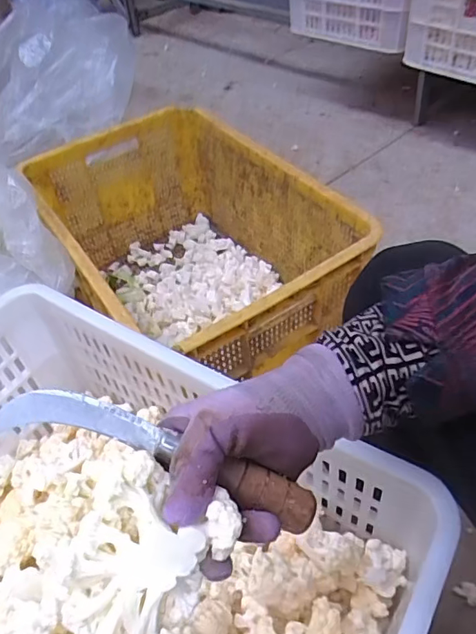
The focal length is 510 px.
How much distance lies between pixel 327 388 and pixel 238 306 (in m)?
0.617

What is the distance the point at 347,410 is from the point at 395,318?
0.064 meters

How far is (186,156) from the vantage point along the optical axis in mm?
1064

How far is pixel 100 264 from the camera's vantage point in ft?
3.523

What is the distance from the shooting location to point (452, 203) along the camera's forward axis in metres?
1.162

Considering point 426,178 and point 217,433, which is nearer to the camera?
point 217,433

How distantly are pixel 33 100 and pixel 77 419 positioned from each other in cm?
151.2

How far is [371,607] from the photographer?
479 mm

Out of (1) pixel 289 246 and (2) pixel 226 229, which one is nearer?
(1) pixel 289 246

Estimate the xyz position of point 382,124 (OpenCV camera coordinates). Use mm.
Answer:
(418, -560, 1474)

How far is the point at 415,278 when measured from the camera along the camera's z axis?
331 millimetres

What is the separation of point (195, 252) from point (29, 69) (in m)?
0.908

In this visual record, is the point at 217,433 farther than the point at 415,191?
No

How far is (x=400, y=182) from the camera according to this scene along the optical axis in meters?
1.216

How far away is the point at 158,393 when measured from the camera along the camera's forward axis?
1.933 ft

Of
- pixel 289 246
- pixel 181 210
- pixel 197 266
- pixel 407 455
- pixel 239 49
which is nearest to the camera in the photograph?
pixel 407 455

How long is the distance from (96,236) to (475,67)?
0.948 metres

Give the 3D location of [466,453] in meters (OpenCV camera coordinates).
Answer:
(0.178, 0.106, 0.397)

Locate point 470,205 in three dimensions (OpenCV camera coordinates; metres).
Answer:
(0.522, -0.251, 1.141)

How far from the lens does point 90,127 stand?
153.1 centimetres

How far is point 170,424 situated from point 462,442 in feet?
0.784

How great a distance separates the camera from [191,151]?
40.83 inches

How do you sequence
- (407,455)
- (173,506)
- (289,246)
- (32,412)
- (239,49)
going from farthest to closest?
(239,49) → (289,246) → (407,455) → (32,412) → (173,506)
